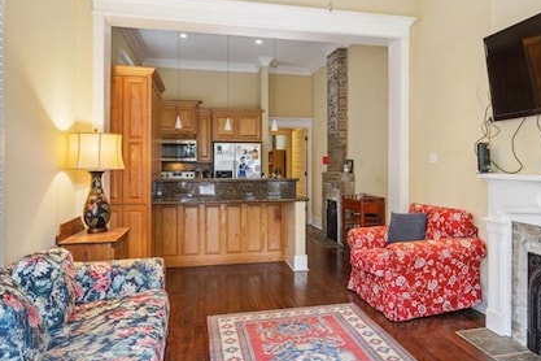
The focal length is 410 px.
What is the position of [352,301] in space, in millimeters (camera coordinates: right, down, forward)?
(798, 1165, 3974)

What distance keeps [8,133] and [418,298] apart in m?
3.25

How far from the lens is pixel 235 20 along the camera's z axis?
4105 millimetres

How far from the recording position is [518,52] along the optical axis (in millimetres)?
2821

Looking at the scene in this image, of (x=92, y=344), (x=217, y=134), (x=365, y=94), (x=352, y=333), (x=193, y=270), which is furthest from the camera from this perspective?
(x=217, y=134)

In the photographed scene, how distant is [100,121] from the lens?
13.1 feet

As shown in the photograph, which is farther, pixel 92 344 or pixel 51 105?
pixel 51 105

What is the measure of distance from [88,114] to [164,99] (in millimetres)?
4312

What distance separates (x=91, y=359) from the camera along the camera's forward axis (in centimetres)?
194

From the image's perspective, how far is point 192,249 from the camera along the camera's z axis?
545cm

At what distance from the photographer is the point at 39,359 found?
199 centimetres

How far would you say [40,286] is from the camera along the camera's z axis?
232 cm

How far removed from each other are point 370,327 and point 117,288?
194 cm

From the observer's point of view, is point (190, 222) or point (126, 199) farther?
point (190, 222)

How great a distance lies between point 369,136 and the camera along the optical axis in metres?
6.43

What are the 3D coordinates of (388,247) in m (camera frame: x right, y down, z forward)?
(1.04, 0.58, 3.56)

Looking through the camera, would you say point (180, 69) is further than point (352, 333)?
Yes

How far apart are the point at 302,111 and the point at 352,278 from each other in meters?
5.12

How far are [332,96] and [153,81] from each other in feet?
10.2

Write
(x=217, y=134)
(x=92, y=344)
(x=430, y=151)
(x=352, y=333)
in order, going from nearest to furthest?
(x=92, y=344) < (x=352, y=333) < (x=430, y=151) < (x=217, y=134)

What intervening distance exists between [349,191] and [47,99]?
4513mm

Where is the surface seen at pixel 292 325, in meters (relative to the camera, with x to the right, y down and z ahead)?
(0.19, 1.18, 3.43)

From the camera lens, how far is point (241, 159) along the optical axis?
8231 millimetres
